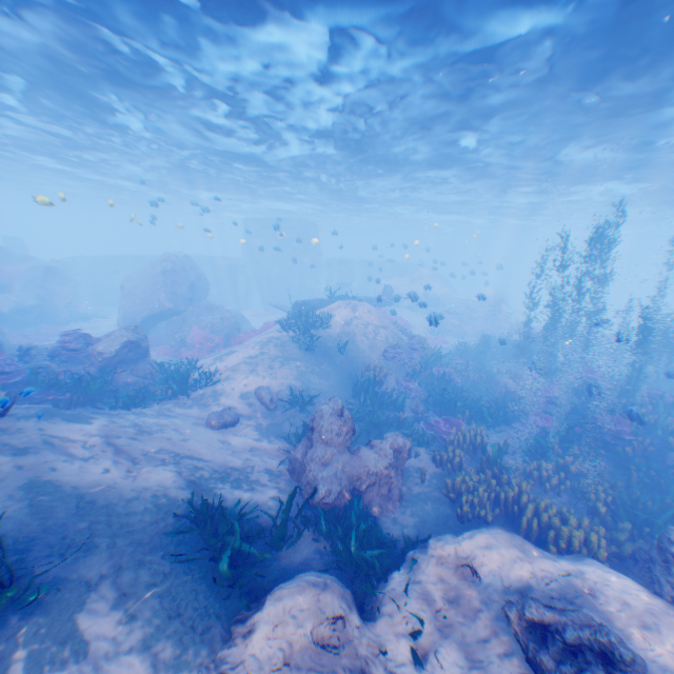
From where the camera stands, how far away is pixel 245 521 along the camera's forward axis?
20.6ft

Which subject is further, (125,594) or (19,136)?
(19,136)

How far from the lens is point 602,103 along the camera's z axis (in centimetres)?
1367

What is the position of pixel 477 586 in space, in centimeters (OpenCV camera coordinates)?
(238, 422, 571)

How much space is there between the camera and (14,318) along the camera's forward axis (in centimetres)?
2233

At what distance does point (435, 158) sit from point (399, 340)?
40.6 ft

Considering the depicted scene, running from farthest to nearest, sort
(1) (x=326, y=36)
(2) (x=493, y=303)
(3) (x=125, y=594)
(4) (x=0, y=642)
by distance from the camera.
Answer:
(2) (x=493, y=303) > (1) (x=326, y=36) > (3) (x=125, y=594) > (4) (x=0, y=642)

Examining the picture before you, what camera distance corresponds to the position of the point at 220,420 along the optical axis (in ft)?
35.8

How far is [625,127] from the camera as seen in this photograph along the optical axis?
51.6 feet

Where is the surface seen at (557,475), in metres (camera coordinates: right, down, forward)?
(6.17, 3.88, 9.43)

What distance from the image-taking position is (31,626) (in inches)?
161

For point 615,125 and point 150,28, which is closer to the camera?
point 150,28

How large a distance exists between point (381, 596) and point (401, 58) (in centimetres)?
1505

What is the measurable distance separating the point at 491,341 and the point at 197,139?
23.5m

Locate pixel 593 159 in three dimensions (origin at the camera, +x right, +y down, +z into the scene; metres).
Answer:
(15.29, -10.58, 20.09)

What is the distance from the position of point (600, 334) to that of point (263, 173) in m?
36.8

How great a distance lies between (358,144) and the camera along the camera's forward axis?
19859 millimetres

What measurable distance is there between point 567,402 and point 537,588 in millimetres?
9648

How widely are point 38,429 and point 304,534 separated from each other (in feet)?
19.6

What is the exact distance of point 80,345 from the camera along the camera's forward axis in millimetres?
12453

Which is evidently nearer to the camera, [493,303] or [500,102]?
[500,102]

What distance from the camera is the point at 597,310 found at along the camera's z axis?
53.2ft

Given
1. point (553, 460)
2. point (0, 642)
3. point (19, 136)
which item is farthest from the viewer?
point (19, 136)
